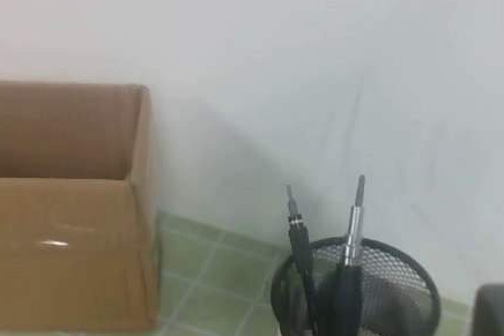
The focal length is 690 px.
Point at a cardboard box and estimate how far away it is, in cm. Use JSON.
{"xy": [29, 211], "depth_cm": 48.9}
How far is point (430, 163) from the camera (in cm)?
55.0
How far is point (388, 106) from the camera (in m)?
0.54
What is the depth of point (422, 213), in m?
0.58
